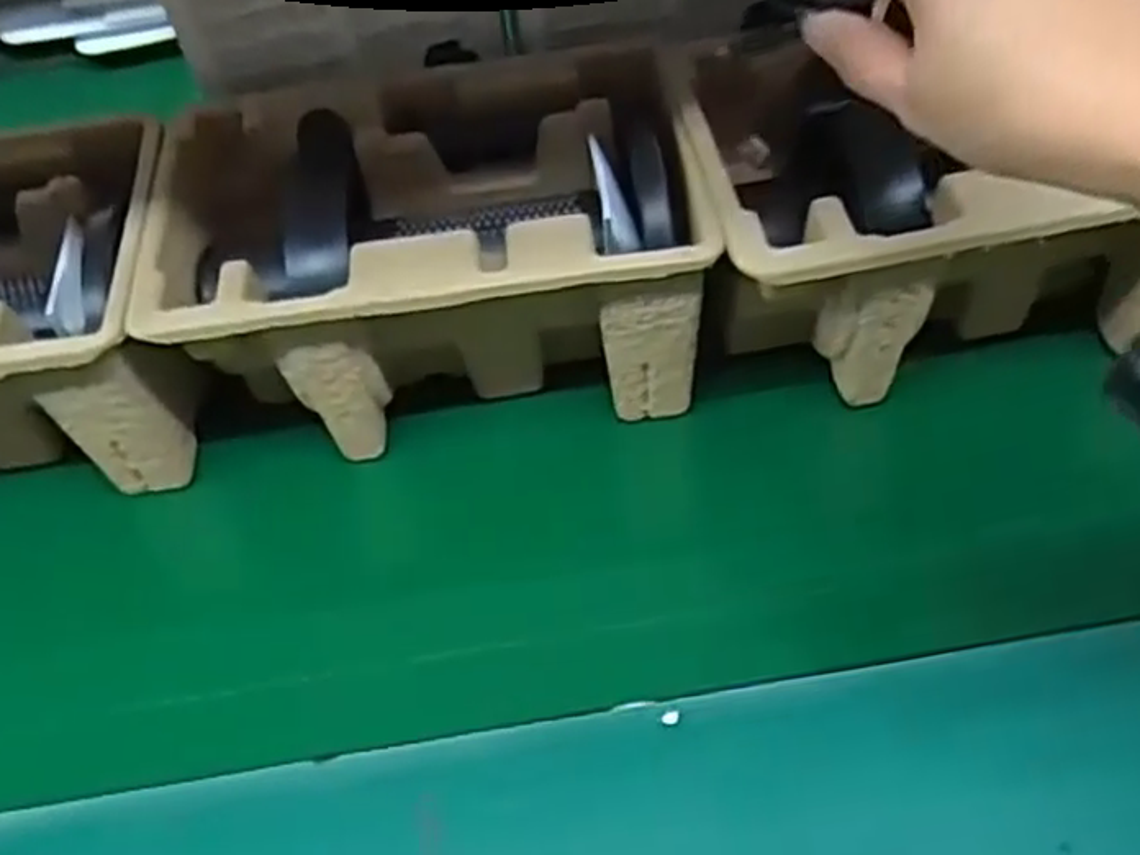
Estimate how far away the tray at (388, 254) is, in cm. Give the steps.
Opposite edges: (126, 314), (721, 227)
Actual size ≈ 26.6 cm
Size in the image = √((721 - 126)² + (314 - 227)²) = 601 px
Focal length ≈ 1090 px
Depth = focal length · actual size / size in the image = 1090 · 26.6 / 601 = 48.2 cm
